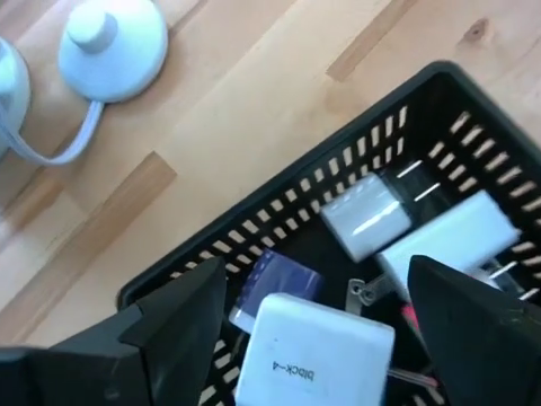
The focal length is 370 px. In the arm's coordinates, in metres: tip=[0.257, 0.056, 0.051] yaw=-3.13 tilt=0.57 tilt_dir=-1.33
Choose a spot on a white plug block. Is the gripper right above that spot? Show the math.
White plug block: at (319, 353)
Spot straight below the gripper: (328, 275)
Gap right in the image ≈ -0.001 m
Gap up in the image ≈ -0.025 m
Image right, in the arm's axes = (cos(yaw), sin(yaw)) = (cos(-3.13), sin(-3.13)) = (-1.000, -0.012)
Image up, in the arm's axes = (-sin(yaw), cos(yaw)) = (0.012, -1.000)
Move = gap right * image right + gap up * image up = -0.001 * (-1.000, -0.012) + (-0.025) * (0.012, -1.000) = (0.001, 0.025) m
Goal = tip + move = (0.257, 0.056) + (0.001, 0.025) = (0.258, 0.081) m
Length of the move = sqrt(0.001^2 + 0.025^2) = 0.025 m
Lined up (within 0.02 m)? 0.025 >= 0.02, so no
